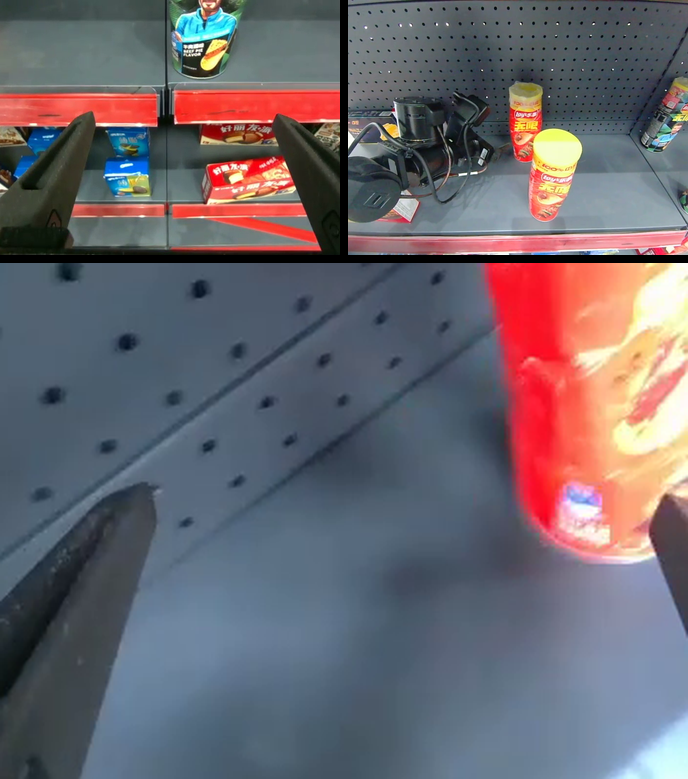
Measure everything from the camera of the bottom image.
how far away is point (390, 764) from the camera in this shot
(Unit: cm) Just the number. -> 19.7
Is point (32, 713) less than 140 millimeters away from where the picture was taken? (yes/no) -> yes
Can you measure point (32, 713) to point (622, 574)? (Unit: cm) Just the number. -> 18.2
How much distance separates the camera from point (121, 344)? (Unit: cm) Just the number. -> 17.7
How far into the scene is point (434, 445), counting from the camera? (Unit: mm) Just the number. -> 246
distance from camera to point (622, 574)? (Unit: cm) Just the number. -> 20.7
